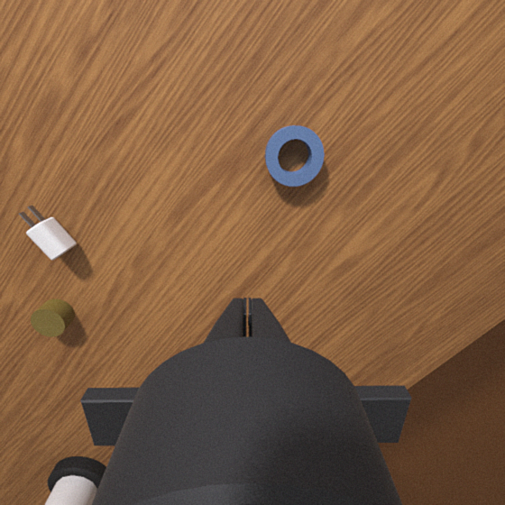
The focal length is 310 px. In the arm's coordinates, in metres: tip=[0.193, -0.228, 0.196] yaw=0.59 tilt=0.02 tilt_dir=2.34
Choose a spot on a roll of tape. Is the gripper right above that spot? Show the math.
Roll of tape: pixel (311, 160)
Going straight down, the gripper lands at: (247, 218)
Gap right in the image ≈ 0.061 m
Gap up in the image ≈ 0.062 m
Image right, in the arm's axes = (cos(yaw), sin(yaw)) = (cos(0.59), sin(0.59)) = (0.831, 0.556)
Image up, in the arm's axes = (-sin(yaw), cos(yaw)) = (-0.556, 0.831)
Move = gap right * image right + gap up * image up = 0.061 * (0.831, 0.556) + 0.062 * (-0.556, 0.831) = (0.016, 0.085) m
Target = tip + move = (0.193, -0.228) + (0.016, 0.085) = (0.209, -0.143) m
Length of the move = sqrt(0.016^2 + 0.085^2) = 0.086 m
Lined up (within 0.02 m)? 0.086 >= 0.02, so no
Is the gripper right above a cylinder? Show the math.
Cylinder: pixel (52, 317)
Going straight down, the gripper lands at: (247, 218)
Gap right in the image ≈ -0.221 m
Gap up in the image ≈ -0.111 m
Image right, in the arm's axes = (cos(yaw), sin(yaw)) = (cos(0.59), sin(0.59)) = (0.831, 0.556)
Image up, in the arm's axes = (-sin(yaw), cos(yaw)) = (-0.556, 0.831)
Move = gap right * image right + gap up * image up = -0.221 * (0.831, 0.556) + (-0.111) * (-0.556, 0.831) = (-0.122, -0.215) m
Target = tip + move = (0.193, -0.228) + (-0.122, -0.215) = (0.071, -0.443) m
Length of the move = sqrt((-0.122)^2 + (-0.215)^2) = 0.247 m
Lined up (within 0.02 m)? 0.247 >= 0.02, so no
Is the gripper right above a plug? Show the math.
Plug: pixel (48, 234)
Going straight down, the gripper lands at: (247, 218)
Gap right in the image ≈ -0.199 m
Gap up in the image ≈ -0.010 m
Image right, in the arm's axes = (cos(yaw), sin(yaw)) = (cos(0.59), sin(0.59)) = (0.831, 0.556)
Image up, in the arm's axes = (-sin(yaw), cos(yaw)) = (-0.556, 0.831)
Move = gap right * image right + gap up * image up = -0.199 * (0.831, 0.556) + (-0.010) * (-0.556, 0.831) = (-0.160, -0.119) m
Target = tip + move = (0.193, -0.228) + (-0.160, -0.119) = (0.033, -0.347) m
Length of the move = sqrt((-0.160)^2 + (-0.119)^2) = 0.199 m
Lined up (within 0.02 m)? 0.199 >= 0.02, so no
